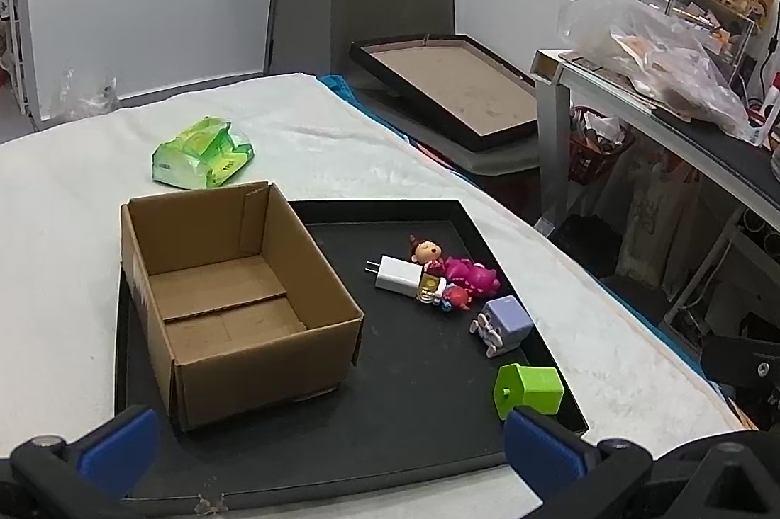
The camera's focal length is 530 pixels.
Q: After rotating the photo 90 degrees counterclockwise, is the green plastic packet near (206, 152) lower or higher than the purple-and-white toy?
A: lower
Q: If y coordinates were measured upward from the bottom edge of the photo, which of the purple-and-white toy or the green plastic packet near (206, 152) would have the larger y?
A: the green plastic packet
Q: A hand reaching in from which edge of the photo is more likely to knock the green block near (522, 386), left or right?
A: right
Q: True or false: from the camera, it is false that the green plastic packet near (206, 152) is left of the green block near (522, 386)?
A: false
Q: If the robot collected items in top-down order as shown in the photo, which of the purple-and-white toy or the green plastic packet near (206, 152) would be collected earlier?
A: the green plastic packet
